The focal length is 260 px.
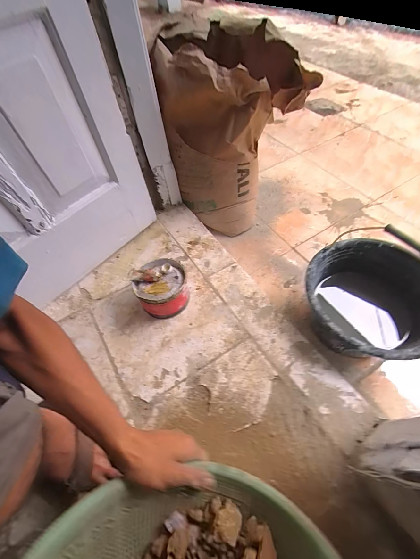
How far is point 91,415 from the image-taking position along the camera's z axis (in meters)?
0.346

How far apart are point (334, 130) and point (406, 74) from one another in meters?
0.705

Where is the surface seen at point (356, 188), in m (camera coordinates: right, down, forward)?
(0.560, -0.348, 1.008)

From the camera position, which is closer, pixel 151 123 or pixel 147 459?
pixel 147 459

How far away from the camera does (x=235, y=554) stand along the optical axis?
343 mm

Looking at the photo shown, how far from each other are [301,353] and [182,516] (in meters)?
0.373

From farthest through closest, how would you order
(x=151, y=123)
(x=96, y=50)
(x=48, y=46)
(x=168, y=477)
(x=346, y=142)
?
(x=346, y=142), (x=151, y=123), (x=96, y=50), (x=48, y=46), (x=168, y=477)

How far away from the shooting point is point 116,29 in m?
0.547

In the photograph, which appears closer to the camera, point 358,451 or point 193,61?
point 358,451

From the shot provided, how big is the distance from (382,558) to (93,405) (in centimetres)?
51.0

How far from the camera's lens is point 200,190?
83.3 cm

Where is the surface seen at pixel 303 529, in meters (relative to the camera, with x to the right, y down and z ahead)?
(0.116, 0.309, 0.325)

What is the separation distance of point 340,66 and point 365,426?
6.504ft

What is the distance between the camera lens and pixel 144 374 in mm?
588

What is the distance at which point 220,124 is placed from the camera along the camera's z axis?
682mm

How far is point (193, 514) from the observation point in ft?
1.216

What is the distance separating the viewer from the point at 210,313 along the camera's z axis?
661 mm

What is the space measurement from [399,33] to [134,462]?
2.855 m

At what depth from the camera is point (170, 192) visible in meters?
0.845

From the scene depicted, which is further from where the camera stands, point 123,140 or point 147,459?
point 123,140

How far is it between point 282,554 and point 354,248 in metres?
0.601

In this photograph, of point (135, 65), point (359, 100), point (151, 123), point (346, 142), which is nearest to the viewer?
point (135, 65)

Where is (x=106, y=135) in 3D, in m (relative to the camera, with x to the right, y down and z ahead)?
(-0.232, -0.324, 0.589)
